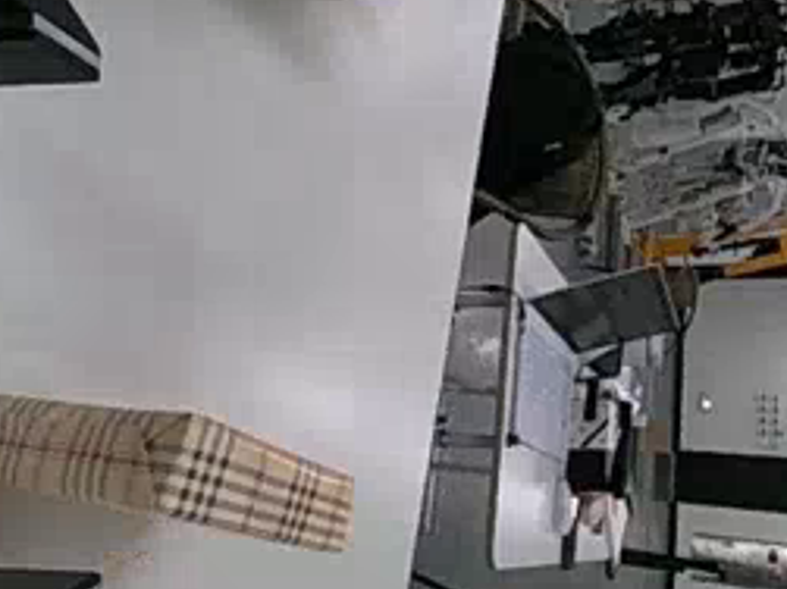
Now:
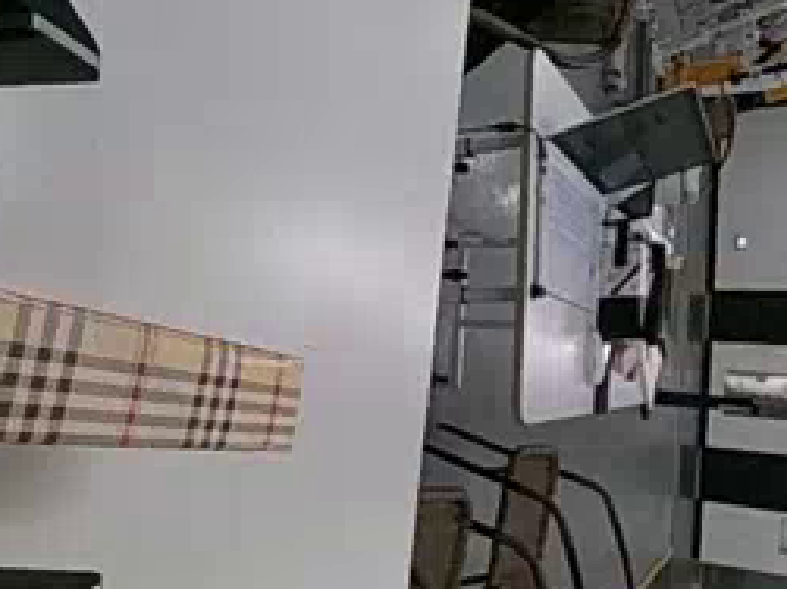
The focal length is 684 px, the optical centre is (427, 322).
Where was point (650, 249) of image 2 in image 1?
[618, 406]
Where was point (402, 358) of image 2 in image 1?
[398, 490]
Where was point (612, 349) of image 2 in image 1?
[580, 501]
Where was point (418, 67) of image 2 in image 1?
[428, 244]
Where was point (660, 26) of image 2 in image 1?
[628, 202]
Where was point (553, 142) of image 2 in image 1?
[532, 305]
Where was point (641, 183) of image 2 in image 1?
[610, 345]
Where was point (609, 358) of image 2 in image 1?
[577, 510]
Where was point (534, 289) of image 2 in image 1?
[510, 437]
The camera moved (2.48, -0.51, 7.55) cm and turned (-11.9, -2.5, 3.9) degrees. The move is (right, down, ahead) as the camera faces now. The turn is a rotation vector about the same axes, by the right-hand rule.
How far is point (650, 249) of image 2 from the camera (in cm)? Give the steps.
In image 1: (618, 406)
Lens distortion: small
With the camera's turn undone = (618, 406) rotated by (11.9, 2.5, -3.9) degrees = (651, 249)
Parallax in x = 651 - 650 = 1 px, too small to triangulate
Depth by eye ~ 139.4 cm
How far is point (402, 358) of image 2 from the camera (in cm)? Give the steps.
In image 1: (398, 490)
Lens distortion: small
With the camera's turn undone = (398, 490) rotated by (11.9, 2.5, -3.9) degrees = (435, 345)
Parallax in x = 435 - 402 = 33 px
Pixels from centre = 435 - 427 = 8 px
Depth = (focal length * move right - pixels from centre * move ahead) / parallax = (684 * 2.48 - 8 * 7.55) / 33 = (1696.32 - 60.4) / 33 = 1635.92 / 33 = 49.6 cm
